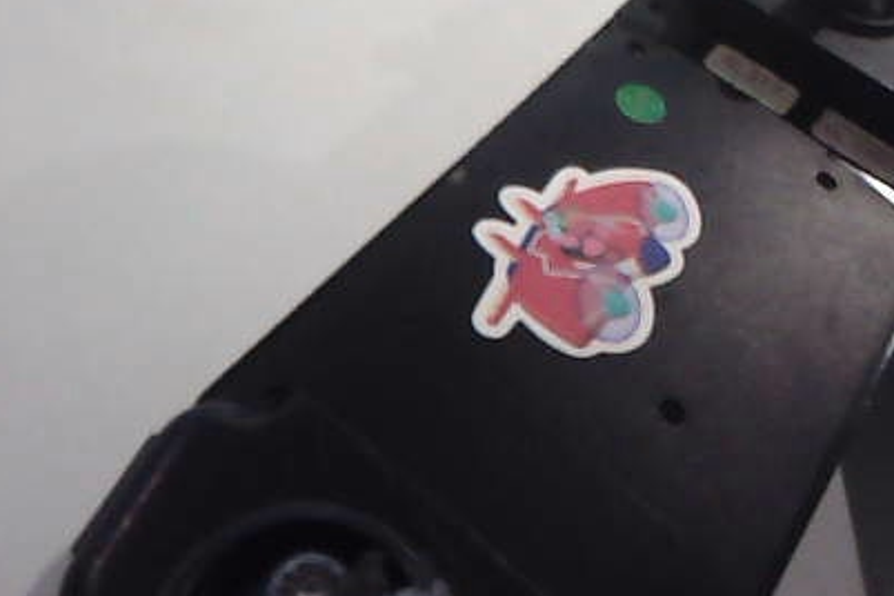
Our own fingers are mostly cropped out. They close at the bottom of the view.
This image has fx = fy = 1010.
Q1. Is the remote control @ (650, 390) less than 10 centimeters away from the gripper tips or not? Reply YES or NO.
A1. YES

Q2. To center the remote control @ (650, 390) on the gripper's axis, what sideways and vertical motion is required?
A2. 3.4 centimeters right, 2.6 centimeters down

